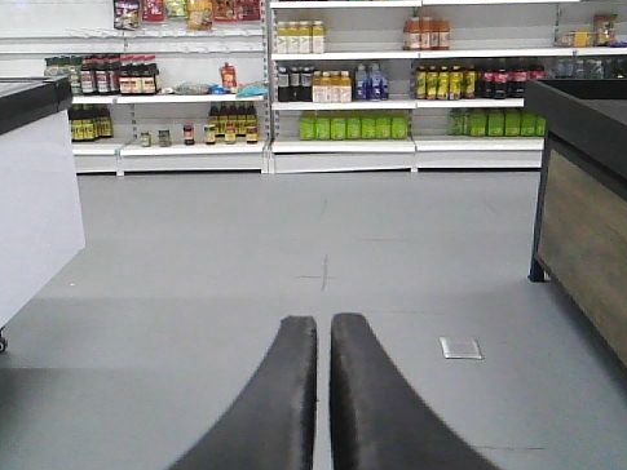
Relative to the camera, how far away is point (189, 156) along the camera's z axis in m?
3.921

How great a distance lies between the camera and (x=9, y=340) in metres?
2.085

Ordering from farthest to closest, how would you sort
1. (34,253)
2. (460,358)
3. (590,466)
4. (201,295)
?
(201,295) > (460,358) > (34,253) > (590,466)

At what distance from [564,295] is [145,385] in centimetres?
145.9

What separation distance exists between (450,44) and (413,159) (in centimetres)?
78.2

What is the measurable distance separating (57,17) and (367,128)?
209.4 centimetres

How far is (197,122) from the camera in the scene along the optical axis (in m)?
4.144

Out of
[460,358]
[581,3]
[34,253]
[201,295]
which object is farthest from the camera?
[581,3]

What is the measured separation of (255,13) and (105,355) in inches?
104.55

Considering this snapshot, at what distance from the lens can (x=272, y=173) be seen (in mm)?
3929

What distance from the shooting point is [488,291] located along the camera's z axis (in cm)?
234.7

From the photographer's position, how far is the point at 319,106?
3.845 m

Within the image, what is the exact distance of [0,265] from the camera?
4.838 ft

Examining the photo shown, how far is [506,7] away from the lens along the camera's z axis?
12.741ft

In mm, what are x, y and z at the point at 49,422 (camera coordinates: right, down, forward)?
(-675, 481, 1680)

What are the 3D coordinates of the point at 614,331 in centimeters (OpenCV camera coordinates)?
(78.9, 25.2, 169.7)

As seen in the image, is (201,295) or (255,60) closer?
(201,295)

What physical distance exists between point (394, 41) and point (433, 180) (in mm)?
957

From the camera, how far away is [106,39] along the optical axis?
404.9 cm

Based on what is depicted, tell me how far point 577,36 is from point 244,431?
13.861 feet

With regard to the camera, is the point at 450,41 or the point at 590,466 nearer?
the point at 590,466

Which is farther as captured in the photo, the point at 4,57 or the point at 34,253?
the point at 4,57

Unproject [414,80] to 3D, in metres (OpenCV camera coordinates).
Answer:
(0.639, -0.986, 4.022)
